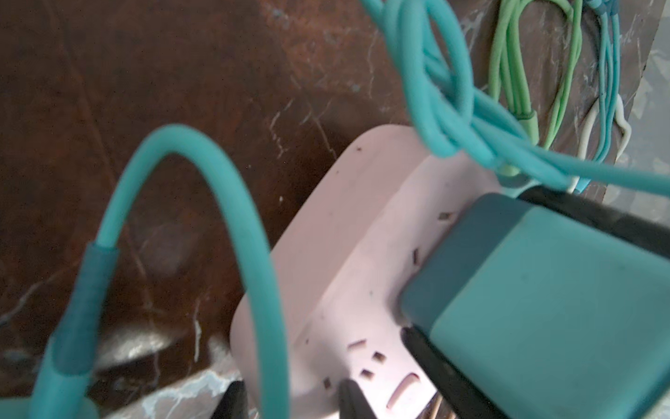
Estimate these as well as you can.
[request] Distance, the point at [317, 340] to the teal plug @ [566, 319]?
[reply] roughly 5.3 cm
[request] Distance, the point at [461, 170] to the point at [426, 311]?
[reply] roughly 3.6 cm
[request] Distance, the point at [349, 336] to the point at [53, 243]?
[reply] roughly 7.5 cm
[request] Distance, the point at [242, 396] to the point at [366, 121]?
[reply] roughly 9.4 cm
